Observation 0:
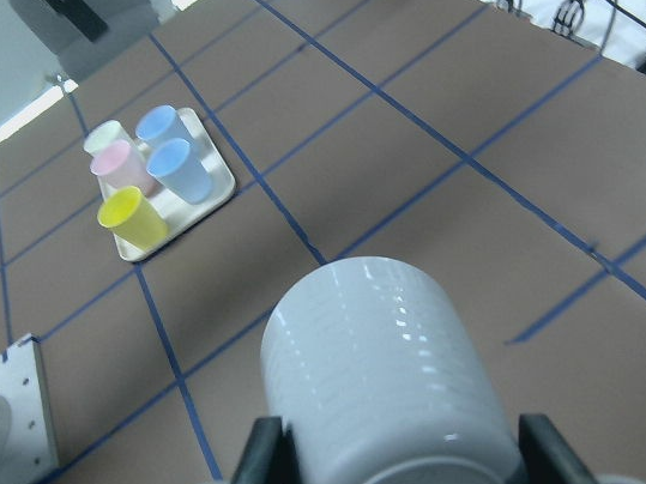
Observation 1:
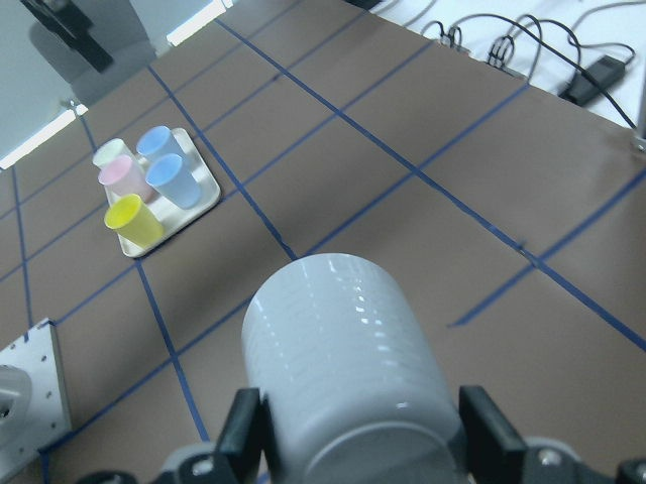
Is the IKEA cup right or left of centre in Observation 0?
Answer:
left
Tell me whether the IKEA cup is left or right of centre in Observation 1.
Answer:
left
